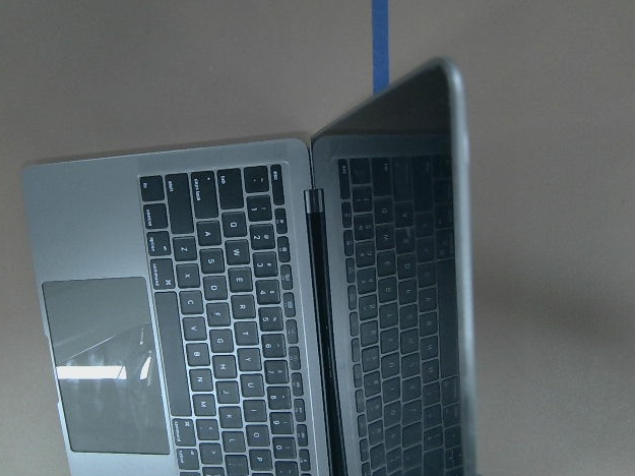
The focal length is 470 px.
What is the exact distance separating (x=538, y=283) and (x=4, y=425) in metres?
0.427

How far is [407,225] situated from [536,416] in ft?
0.498

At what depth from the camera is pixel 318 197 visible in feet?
1.009

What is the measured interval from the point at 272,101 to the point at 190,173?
2.89 inches

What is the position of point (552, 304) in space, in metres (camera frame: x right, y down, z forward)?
(0.148, 0.042, 0.298)

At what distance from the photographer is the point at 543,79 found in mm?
281

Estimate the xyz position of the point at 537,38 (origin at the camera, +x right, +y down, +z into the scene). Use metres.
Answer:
(0.130, -0.118, 0.278)

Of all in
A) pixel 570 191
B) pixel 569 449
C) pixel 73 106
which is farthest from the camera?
pixel 73 106

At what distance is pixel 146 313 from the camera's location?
1.116ft

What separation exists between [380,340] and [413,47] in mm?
190

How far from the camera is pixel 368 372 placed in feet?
1.069

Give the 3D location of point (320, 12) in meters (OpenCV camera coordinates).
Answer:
(0.002, -0.141, 0.297)

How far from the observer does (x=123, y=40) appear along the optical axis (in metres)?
0.321

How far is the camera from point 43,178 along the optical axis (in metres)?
0.341

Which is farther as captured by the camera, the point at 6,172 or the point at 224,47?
the point at 6,172

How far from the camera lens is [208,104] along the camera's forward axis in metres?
0.318

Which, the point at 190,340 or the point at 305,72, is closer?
the point at 305,72

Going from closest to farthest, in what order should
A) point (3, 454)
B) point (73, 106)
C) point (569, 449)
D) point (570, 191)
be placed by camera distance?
point (570, 191), point (569, 449), point (73, 106), point (3, 454)

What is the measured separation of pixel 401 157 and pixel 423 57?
0.061m

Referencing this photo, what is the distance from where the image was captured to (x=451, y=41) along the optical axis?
0.940 feet

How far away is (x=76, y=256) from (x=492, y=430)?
31.7 cm

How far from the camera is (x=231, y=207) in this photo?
317mm

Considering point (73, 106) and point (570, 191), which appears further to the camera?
point (73, 106)
